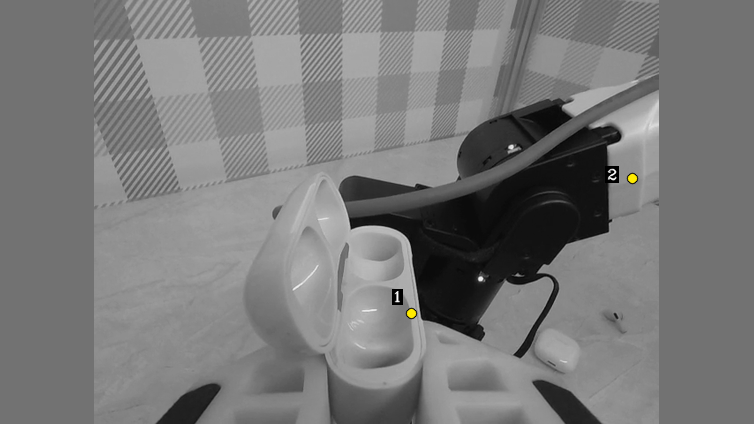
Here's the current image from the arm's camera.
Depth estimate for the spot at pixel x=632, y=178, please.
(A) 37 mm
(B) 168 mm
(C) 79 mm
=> B
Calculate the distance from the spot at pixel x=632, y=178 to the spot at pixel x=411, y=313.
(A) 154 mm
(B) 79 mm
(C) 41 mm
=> A
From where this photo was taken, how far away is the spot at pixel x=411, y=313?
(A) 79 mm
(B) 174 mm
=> A
